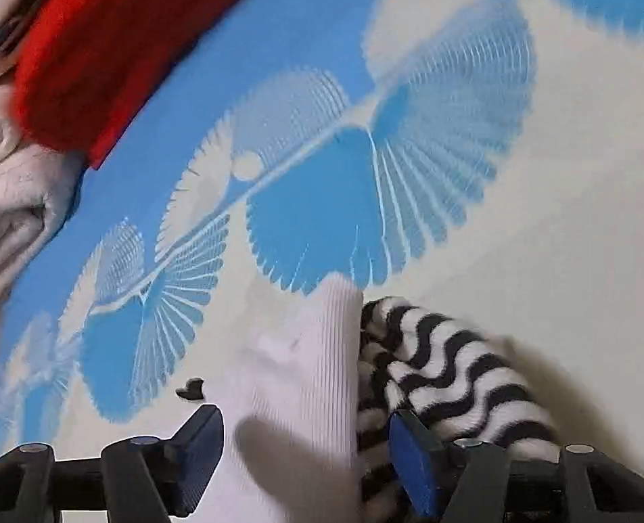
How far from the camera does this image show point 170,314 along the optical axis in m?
0.452

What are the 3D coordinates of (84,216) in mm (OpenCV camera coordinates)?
(-408, -84, 803)

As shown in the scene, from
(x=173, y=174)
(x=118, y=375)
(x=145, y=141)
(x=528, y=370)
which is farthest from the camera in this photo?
(x=145, y=141)

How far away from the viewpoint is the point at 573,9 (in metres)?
0.258

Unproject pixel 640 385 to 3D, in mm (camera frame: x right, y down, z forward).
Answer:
(124, 46, 164)

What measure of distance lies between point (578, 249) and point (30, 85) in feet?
2.666

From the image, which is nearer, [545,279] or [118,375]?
[545,279]

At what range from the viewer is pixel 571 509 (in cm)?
6.3

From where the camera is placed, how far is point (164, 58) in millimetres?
750

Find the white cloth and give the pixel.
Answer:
(305,381)

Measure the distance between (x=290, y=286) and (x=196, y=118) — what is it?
354 mm

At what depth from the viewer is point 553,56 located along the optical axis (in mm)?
258

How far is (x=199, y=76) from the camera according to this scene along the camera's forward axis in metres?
0.663

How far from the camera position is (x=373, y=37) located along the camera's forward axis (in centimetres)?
39.8

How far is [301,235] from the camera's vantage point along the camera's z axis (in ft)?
1.186

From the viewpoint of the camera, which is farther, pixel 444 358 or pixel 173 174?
pixel 173 174

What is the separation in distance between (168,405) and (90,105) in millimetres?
613

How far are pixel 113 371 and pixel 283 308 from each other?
25.5 cm
